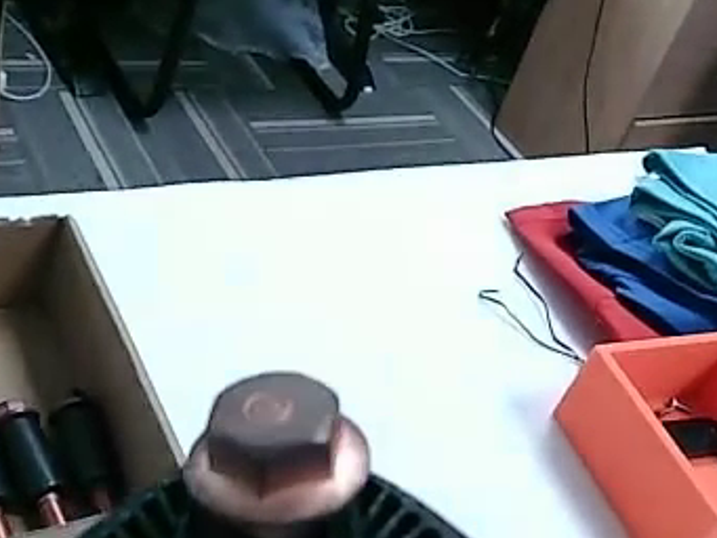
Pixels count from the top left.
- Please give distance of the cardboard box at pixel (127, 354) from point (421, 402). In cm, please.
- Looks like 15.7cm.
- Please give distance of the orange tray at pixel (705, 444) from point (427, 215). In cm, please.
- Looks like 20.5cm.
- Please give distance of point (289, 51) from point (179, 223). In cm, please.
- Looks like 154.4cm.
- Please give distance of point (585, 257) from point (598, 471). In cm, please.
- Looks like 15.8cm.
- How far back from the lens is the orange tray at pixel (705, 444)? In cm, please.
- Roughly 47.8cm from the viewpoint.
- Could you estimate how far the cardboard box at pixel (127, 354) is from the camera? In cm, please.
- Depth: 36.2cm.
